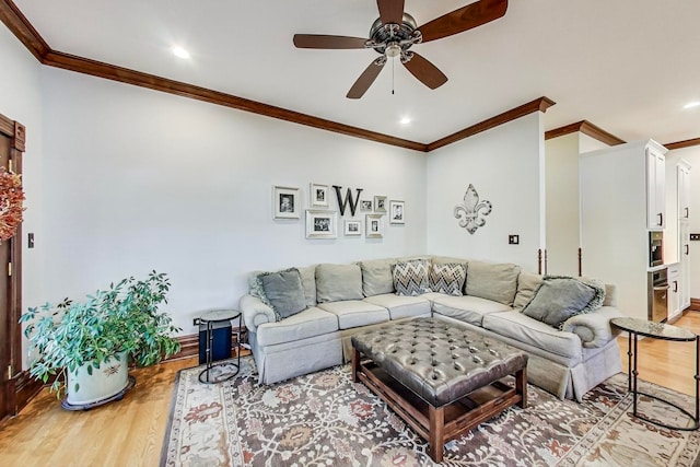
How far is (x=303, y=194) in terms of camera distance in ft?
12.1

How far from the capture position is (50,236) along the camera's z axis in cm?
245

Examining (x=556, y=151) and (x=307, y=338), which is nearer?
(x=307, y=338)

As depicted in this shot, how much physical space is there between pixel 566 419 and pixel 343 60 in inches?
127

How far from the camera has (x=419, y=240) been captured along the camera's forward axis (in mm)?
4766

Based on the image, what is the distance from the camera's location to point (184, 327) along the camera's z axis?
297cm

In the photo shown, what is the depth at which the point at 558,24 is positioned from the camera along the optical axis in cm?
208

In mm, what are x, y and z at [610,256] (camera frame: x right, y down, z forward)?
(3483, 307, 3855)

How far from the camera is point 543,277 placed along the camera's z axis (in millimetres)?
2961

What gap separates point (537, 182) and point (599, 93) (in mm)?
1075

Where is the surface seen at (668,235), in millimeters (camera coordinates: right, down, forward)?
(4464, 31, 4043)

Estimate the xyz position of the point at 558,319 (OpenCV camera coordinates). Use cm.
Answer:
(176, 73, 243)

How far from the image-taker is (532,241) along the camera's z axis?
3.39 m

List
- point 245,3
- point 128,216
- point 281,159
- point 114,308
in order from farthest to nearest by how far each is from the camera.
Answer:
point 281,159 → point 128,216 → point 114,308 → point 245,3

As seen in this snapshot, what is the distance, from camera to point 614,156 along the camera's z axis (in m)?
3.78

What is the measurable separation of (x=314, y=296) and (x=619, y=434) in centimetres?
264

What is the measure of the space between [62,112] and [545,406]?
457 cm

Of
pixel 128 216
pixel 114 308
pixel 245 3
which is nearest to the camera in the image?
pixel 245 3

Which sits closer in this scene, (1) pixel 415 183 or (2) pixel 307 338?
(2) pixel 307 338

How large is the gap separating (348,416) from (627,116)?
4.86m

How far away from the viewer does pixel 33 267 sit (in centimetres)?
229

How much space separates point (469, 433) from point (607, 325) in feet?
4.69

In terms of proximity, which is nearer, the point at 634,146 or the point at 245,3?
the point at 245,3
